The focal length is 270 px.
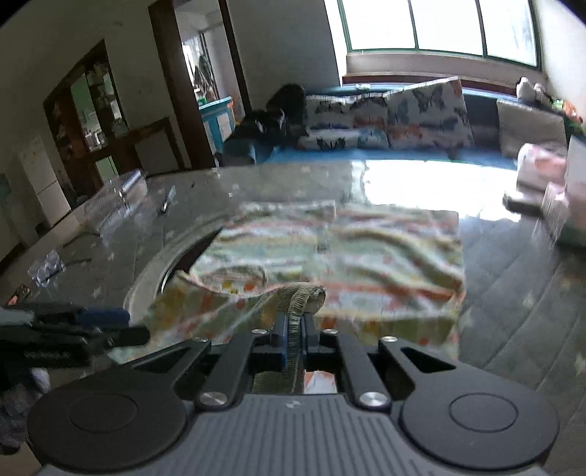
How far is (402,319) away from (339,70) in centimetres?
218.5

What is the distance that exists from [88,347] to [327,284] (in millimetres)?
230

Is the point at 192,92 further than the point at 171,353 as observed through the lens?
Yes

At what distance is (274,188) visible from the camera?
0.51 meters

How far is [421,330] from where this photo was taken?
0.654 ft

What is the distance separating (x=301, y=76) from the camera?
180.5 centimetres

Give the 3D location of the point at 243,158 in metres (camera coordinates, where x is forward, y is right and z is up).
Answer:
(1.460, -0.280, 0.541)

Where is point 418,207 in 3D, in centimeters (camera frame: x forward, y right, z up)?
(37.1, 18.7, 7.0)

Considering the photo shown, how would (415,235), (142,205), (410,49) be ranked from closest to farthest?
(415,235) → (142,205) → (410,49)

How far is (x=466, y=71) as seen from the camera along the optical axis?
1715 millimetres

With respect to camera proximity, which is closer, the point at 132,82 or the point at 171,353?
the point at 171,353

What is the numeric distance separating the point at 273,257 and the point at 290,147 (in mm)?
1624

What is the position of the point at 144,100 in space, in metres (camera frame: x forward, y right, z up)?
(2.314, -1.628, 1.680)

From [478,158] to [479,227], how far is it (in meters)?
1.40

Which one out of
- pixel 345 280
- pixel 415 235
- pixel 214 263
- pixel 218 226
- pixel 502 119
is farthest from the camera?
pixel 502 119

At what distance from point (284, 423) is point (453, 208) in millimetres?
399

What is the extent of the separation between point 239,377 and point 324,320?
0.17 m

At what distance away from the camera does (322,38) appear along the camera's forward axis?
5.148ft

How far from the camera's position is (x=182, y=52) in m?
2.06

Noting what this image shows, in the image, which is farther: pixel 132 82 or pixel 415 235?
pixel 132 82

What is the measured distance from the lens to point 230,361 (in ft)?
0.24

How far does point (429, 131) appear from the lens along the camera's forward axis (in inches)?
58.39

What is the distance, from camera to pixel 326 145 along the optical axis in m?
1.64
